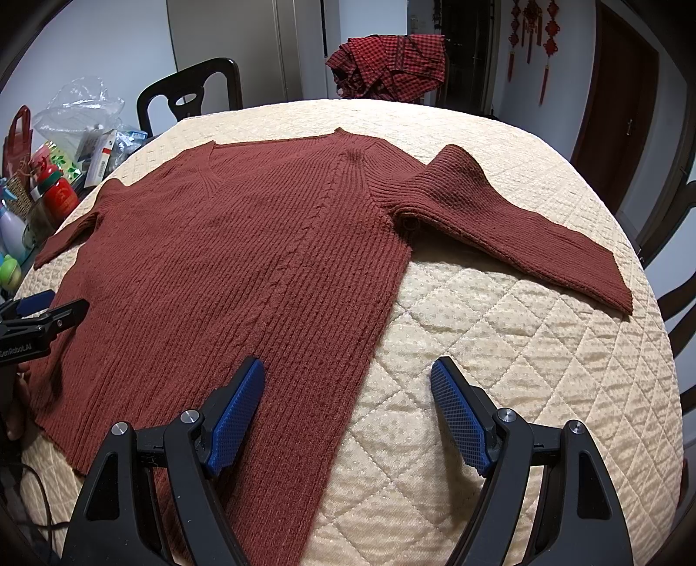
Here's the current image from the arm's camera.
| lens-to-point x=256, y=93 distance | 84.8 centimeters |
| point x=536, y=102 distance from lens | 143.8 centimeters |
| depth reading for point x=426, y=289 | 14.9 centimeters |
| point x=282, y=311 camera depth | 13.6 centimeters |
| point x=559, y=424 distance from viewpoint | 9.3 centimeters |
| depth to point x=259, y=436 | 9.9 centimeters |
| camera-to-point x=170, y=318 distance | 13.5 centimeters |
